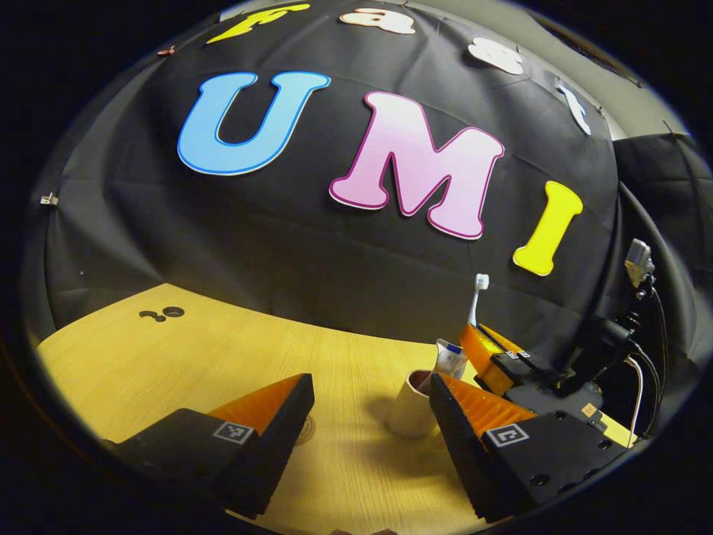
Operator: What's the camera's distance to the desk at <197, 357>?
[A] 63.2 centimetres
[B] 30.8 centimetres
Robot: [B] 30.8 centimetres
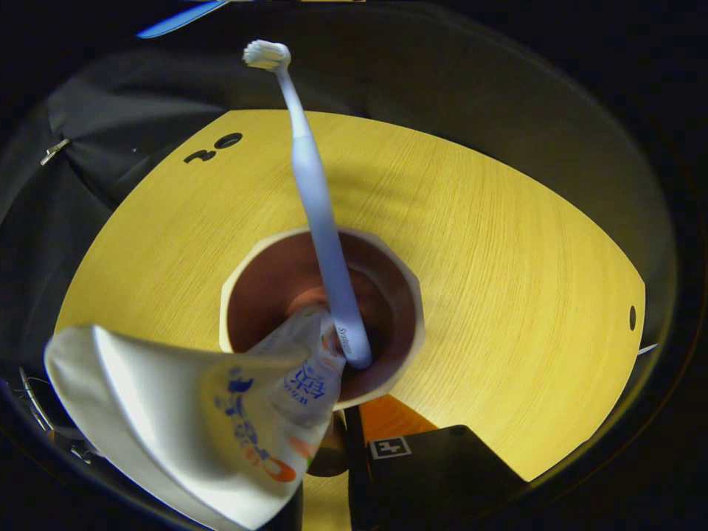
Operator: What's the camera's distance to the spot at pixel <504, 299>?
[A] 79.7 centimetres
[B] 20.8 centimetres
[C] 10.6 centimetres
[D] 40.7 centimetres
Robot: [B] 20.8 centimetres
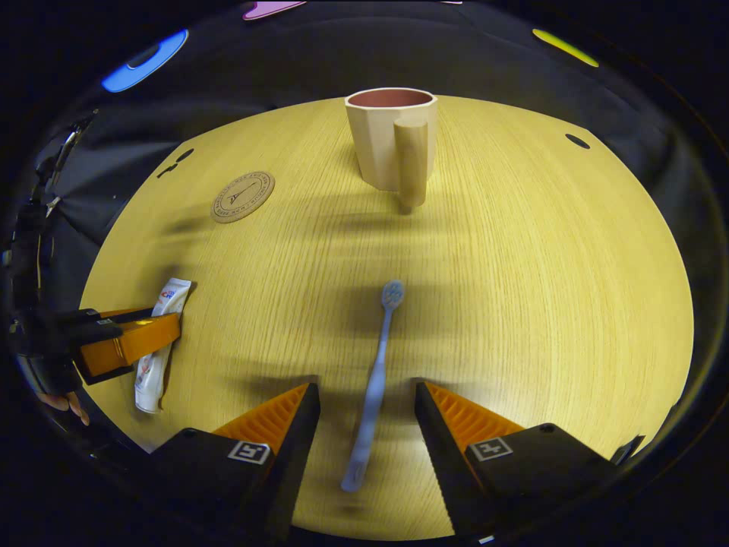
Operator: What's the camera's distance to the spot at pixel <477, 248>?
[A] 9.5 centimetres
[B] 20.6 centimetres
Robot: [B] 20.6 centimetres
